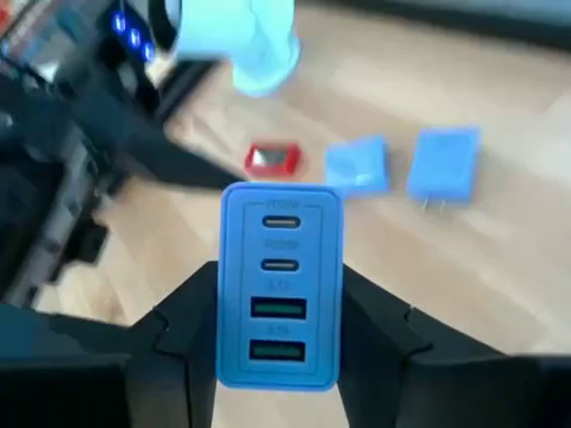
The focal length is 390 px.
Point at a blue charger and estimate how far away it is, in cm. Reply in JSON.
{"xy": [282, 219], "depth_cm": 8.7}
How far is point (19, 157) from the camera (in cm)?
16.4
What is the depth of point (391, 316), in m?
0.071
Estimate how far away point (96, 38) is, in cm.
17.6
